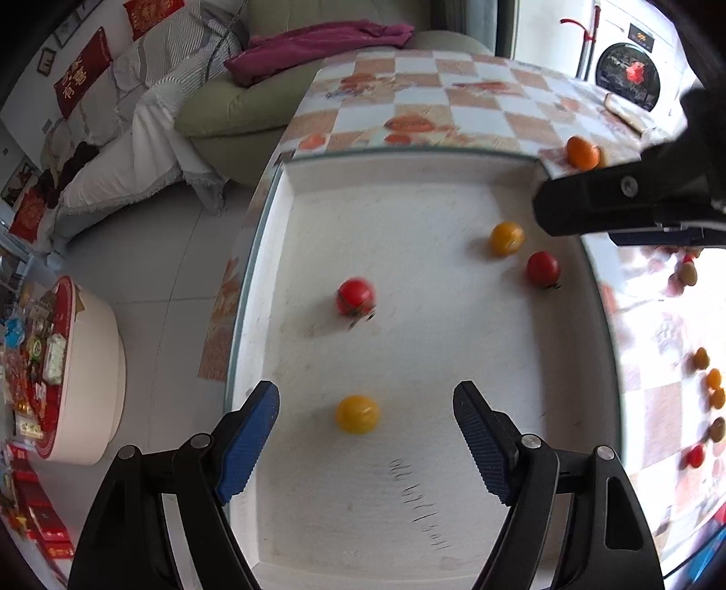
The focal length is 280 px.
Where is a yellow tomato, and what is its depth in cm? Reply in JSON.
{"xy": [359, 412], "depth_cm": 12.9}
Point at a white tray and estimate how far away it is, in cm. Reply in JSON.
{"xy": [329, 511], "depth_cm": 12.6}
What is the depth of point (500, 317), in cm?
15.6
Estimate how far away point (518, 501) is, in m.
0.048
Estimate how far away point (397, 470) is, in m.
0.131
